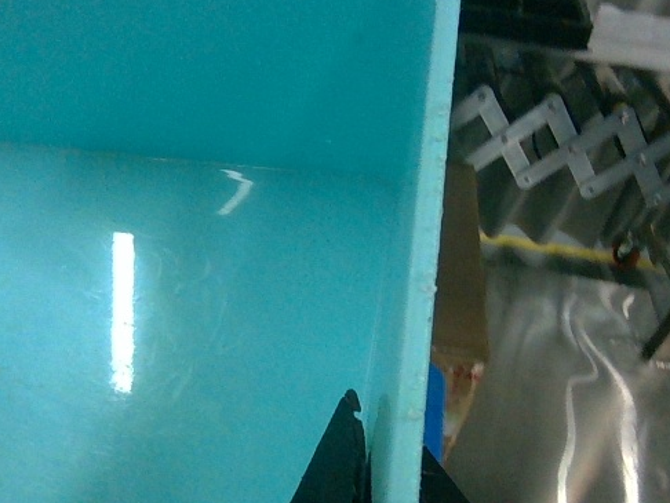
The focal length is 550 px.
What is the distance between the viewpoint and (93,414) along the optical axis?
0.165 m

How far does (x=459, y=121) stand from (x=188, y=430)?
1.091m

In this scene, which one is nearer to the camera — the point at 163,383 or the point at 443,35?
the point at 443,35

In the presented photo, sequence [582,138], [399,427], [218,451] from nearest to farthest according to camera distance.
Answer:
[399,427] < [218,451] < [582,138]

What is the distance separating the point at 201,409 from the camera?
16.5 cm

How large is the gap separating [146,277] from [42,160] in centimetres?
6.7

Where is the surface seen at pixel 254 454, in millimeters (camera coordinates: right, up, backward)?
(-24, -61, -159)

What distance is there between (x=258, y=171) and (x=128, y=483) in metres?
0.113

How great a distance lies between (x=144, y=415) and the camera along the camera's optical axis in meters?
0.164

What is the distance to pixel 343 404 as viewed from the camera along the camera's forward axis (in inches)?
3.52

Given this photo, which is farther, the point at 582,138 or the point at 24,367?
the point at 582,138

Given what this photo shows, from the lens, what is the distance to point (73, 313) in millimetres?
179

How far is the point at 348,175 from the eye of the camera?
0.645 ft

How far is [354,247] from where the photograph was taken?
0.187 meters

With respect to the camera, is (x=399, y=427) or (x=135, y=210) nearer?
(x=399, y=427)

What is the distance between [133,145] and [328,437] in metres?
0.155

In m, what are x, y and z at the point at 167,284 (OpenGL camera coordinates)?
(-0.057, -0.011, -0.183)

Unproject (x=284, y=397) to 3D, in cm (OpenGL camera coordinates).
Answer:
(-1.6, -4.5, -16.6)

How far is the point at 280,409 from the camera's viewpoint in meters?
0.164

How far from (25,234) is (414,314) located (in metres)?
0.168

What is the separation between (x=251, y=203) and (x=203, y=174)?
2.3 centimetres

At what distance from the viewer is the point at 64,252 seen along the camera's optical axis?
0.188 meters

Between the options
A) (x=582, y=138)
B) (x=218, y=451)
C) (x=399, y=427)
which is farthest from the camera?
(x=582, y=138)
